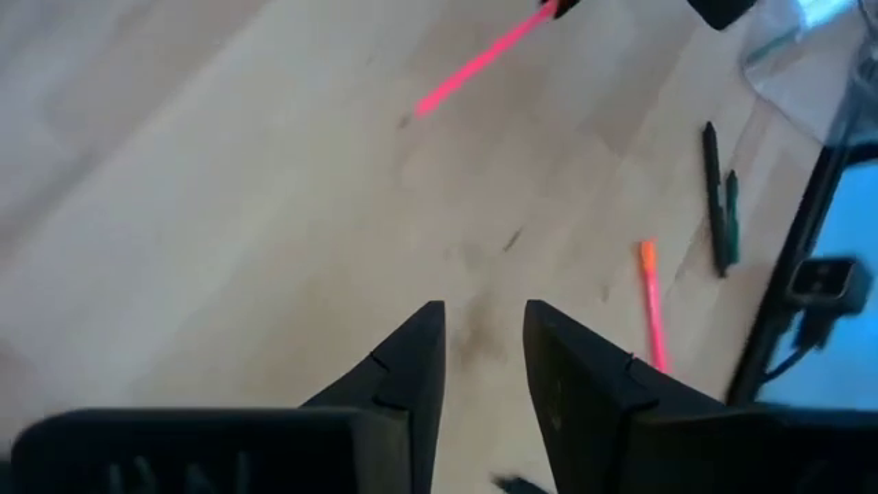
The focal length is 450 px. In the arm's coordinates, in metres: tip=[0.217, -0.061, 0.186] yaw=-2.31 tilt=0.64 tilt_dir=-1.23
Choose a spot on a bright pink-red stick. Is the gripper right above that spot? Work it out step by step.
Bright pink-red stick: pixel (504, 43)
Where the gripper would land: (358, 338)
Gap right in the picture ~ 0.107 m
Gap up in the picture ~ 0.239 m
Picture right, in the arm's axes = (cos(yaw), sin(yaw)) = (cos(-2.31), sin(-2.31)) = (-0.674, -0.739)
Picture up, in the arm's axes = (-sin(yaw), cos(yaw)) = (0.739, -0.674)
Move = gap right * picture right + gap up * picture up = 0.107 * (-0.674, -0.739) + 0.239 * (0.739, -0.674) = (0.105, -0.240) m
Goal = tip + move = (0.217, -0.061) + (0.105, -0.240) = (0.322, -0.301) m
Length of the move = sqrt(0.105**2 + (-0.240)**2) = 0.262 m
Lined up (within 0.02 m)? 0.262 >= 0.02, so no
